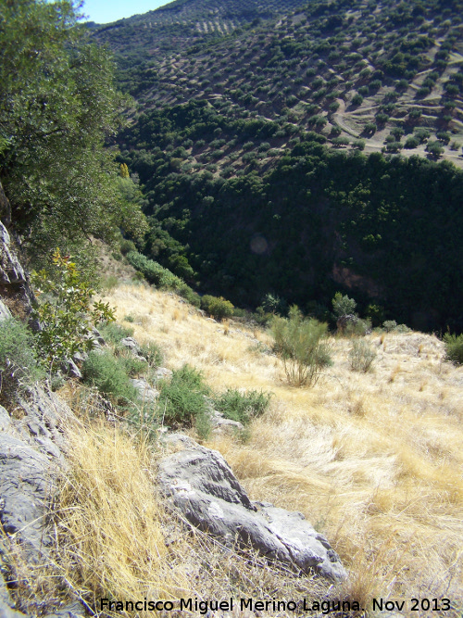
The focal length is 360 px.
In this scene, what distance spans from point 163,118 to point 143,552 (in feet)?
153

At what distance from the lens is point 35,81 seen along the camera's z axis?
17.4 ft

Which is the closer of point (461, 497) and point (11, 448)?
point (11, 448)

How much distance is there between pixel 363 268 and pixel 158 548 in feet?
88.7

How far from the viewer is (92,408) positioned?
3.30 m

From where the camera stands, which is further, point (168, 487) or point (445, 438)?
point (445, 438)

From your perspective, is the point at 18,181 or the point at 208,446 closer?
the point at 208,446

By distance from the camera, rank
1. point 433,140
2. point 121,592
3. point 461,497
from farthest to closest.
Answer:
point 433,140 > point 461,497 > point 121,592

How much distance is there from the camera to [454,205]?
978 inches

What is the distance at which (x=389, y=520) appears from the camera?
295 centimetres

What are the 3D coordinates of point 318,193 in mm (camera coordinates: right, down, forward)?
(7134, -9538, 29484)

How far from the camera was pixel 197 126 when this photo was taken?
39406 millimetres

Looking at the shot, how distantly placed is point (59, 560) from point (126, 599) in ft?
1.24

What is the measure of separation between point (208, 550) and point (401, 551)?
150 centimetres

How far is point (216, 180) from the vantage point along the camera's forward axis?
33.0m

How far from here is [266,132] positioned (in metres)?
35.0

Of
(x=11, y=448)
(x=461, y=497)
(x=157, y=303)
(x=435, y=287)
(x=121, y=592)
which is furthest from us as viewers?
(x=435, y=287)

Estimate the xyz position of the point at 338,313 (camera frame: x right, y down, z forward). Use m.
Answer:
(6.99, 0.30, 23.38)

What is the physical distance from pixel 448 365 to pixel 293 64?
4323 cm

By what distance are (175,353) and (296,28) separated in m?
57.5

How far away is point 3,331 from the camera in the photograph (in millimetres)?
2836

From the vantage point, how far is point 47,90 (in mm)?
5441

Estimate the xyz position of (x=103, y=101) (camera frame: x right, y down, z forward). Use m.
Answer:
(-2.44, -3.95, 6.82)
